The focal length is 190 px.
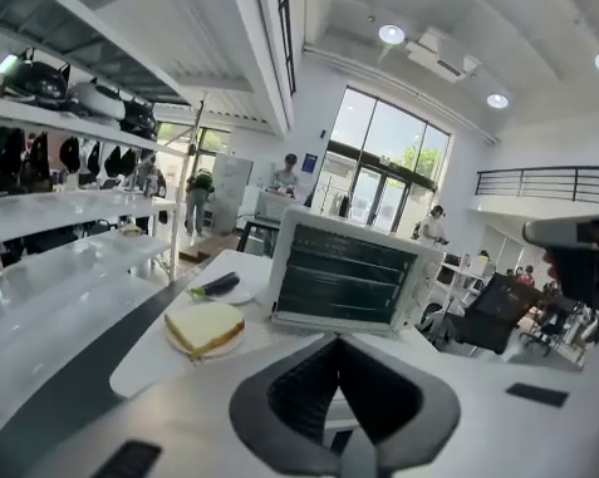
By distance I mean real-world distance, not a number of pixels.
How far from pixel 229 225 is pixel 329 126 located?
3.55m

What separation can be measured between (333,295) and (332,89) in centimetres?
563.0

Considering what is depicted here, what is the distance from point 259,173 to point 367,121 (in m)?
3.28

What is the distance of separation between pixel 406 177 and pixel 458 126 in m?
2.58

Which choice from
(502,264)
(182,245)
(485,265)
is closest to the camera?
(485,265)

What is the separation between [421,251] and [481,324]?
127.7 centimetres

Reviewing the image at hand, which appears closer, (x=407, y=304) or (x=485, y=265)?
(x=407, y=304)

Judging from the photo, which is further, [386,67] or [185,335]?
[386,67]

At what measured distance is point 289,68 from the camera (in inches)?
124.60

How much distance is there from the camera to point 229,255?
784mm

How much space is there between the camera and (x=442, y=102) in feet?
11.87

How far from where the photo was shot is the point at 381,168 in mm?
4737

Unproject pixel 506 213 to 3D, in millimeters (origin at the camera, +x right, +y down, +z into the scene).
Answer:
(5333, -668, 3136)

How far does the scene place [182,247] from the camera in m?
2.99

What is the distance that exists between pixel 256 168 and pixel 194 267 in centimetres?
315.9

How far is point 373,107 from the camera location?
440.1cm

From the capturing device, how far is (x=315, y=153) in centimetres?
456.3

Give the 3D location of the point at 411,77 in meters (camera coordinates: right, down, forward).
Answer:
(2.812, -4.447, 3.562)

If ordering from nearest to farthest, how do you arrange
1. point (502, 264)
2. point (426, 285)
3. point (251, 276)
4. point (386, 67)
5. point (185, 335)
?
point (185, 335) → point (426, 285) → point (251, 276) → point (386, 67) → point (502, 264)

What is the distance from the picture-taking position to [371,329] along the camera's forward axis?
45.7 centimetres

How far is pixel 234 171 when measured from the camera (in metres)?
4.32

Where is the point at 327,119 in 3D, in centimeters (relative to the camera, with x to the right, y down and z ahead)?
(62.6, -310.8, 438.7)
